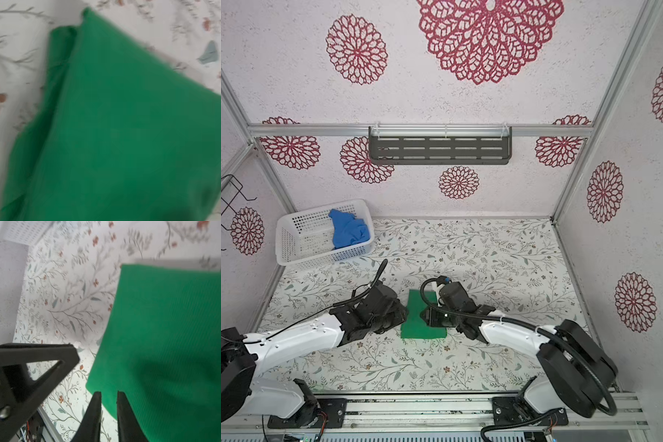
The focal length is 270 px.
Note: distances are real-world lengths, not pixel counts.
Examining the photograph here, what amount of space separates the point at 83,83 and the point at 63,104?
15 millimetres

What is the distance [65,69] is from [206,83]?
6.14 inches

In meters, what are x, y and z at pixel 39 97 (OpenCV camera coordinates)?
(-0.043, -0.007, 0.160)

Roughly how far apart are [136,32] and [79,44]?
0.249 ft

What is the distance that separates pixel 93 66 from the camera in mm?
147

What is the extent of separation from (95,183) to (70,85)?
5.0 centimetres

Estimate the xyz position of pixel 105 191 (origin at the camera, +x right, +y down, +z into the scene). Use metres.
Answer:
(-0.004, 0.041, 0.146)

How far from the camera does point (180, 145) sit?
6.89 inches

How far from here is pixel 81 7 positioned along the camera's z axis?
7.07 inches

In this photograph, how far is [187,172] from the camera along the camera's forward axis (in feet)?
0.580

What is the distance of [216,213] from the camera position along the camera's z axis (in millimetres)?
277

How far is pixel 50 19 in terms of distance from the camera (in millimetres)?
165

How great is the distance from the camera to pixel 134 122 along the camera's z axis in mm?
159

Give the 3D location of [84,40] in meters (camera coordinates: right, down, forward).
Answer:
(-0.015, -0.034, 0.145)

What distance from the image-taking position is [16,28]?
151 millimetres

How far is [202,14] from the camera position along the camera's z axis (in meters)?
0.263

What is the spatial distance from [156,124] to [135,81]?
0.089 feet
